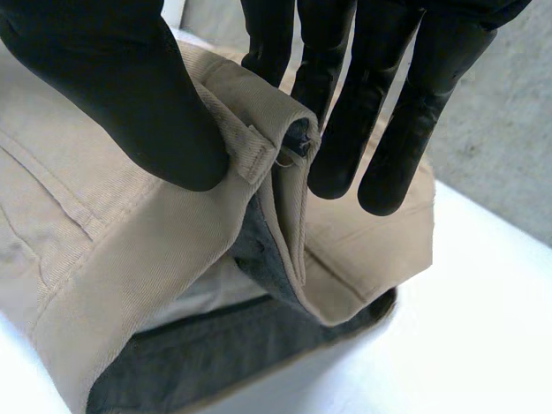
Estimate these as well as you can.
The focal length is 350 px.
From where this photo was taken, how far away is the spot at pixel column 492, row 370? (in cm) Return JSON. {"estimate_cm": 26}
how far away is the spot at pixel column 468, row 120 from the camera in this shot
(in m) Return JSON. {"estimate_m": 0.61}
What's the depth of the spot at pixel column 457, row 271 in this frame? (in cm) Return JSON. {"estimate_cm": 37}
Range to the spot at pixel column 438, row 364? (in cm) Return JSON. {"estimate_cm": 24}
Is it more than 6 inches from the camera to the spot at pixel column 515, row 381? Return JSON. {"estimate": true}
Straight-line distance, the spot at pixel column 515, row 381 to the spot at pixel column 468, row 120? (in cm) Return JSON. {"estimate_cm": 48}
